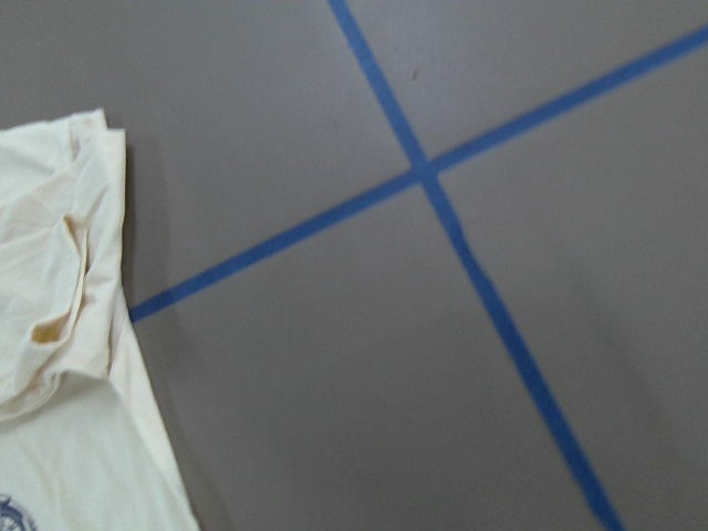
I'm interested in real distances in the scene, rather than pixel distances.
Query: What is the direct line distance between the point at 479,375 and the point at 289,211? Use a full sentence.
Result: Measured in 3D, the distance from the point at 479,375 to the point at 289,211 is 13.9cm.
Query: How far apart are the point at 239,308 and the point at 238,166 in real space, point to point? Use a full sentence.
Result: Measured in 3D, the distance from the point at 239,308 to the point at 238,166 is 8.7cm.
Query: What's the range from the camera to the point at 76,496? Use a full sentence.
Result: The camera sees the point at 76,496 at a depth of 29.2cm.
